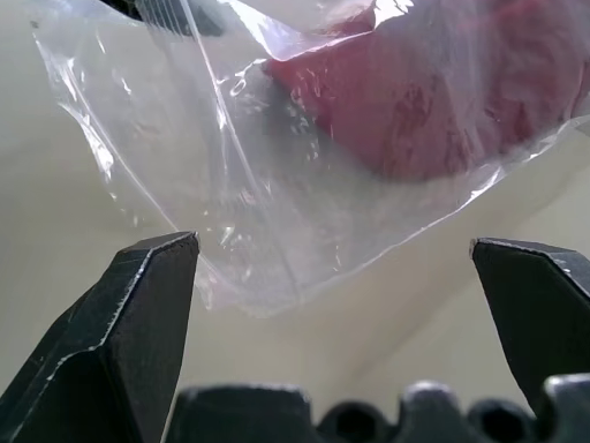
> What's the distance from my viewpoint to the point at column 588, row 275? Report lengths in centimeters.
Approx. 7.0 cm.
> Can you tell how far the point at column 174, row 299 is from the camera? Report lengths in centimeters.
Approx. 8.3 cm.
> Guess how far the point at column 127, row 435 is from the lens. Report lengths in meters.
Approx. 0.064 m.
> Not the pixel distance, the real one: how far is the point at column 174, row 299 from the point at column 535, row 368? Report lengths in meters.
Approx. 0.065 m.
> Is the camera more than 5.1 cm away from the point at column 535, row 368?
Yes.
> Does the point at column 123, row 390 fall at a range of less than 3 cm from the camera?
No.
